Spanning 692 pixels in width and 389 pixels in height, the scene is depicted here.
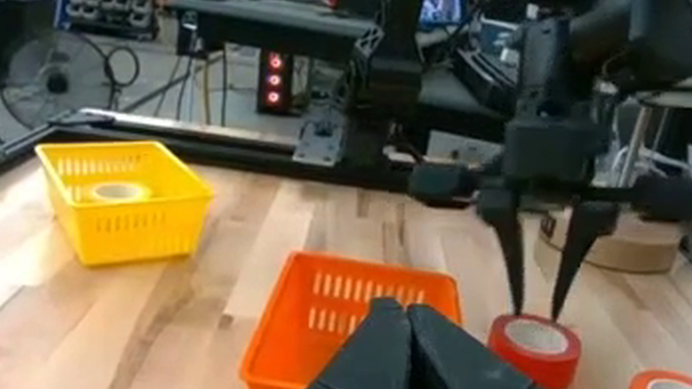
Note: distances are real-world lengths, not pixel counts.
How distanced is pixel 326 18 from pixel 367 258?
22.64 inches

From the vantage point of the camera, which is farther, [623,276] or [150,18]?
[150,18]

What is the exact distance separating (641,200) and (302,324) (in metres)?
0.237

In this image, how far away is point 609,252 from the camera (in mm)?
645

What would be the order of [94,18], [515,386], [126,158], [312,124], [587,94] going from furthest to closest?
[94,18]
[312,124]
[126,158]
[587,94]
[515,386]

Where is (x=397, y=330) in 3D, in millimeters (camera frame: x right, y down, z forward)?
(7, 20, 93)

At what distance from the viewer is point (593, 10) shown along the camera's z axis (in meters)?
0.412

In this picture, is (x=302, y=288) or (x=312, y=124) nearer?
(x=302, y=288)

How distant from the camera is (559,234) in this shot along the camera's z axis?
65.9cm

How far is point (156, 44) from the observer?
12.756 feet

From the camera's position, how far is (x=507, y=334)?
444 mm

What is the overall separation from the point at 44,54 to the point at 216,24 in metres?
2.254

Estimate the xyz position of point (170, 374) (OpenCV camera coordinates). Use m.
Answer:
(-0.110, 0.113, 0.401)

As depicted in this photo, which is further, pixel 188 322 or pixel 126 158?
pixel 126 158

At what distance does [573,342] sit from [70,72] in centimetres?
303.5

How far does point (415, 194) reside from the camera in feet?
1.548

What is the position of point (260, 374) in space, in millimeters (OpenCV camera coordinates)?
(-46, 97, 346)

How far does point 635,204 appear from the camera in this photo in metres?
0.411

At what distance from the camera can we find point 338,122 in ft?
2.751

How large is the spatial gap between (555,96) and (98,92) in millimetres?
3027

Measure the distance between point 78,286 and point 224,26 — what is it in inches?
27.02

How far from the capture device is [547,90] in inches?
17.04

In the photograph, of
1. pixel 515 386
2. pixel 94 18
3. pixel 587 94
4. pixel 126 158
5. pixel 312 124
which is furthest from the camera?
pixel 94 18
